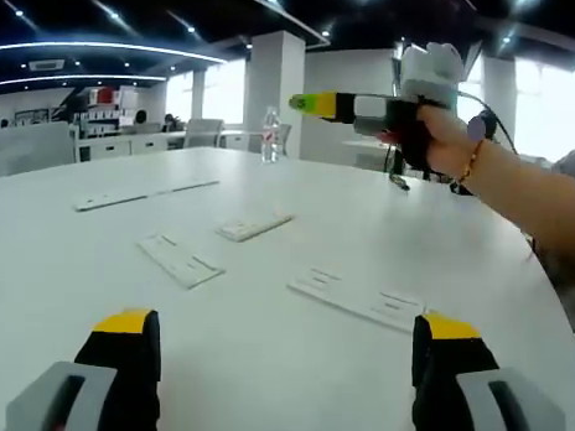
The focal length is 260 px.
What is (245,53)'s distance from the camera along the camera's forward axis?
4.782m

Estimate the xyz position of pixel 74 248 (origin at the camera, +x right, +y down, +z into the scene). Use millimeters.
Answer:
(-223, 41, 208)

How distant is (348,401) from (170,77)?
697.5 centimetres

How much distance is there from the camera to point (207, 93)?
17.740 feet

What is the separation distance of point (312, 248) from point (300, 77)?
15.080 ft

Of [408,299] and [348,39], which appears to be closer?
[408,299]

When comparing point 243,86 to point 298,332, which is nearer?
point 298,332

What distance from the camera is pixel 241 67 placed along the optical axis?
495.2 cm

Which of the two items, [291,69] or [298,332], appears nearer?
[298,332]

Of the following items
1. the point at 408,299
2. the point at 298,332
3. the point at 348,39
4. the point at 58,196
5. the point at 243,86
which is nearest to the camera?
the point at 298,332

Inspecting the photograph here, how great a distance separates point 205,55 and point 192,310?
6.002 meters

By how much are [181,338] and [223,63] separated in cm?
620.5

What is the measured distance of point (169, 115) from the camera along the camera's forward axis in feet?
13.127

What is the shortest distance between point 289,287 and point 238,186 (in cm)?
33.0

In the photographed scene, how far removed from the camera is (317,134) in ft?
16.202

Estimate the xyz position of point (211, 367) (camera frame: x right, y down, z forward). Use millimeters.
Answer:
(-40, 84, 122)

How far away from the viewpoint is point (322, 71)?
4.612 m

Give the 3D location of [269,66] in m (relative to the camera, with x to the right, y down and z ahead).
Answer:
(-0.291, -2.486, 3.871)

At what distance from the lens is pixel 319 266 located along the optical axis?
236 mm

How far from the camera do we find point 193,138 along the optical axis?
2415 mm

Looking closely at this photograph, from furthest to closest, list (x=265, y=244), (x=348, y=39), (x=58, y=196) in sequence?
1. (x=348, y=39)
2. (x=58, y=196)
3. (x=265, y=244)

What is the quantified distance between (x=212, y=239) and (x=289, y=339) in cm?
15.7

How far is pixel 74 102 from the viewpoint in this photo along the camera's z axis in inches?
140.70
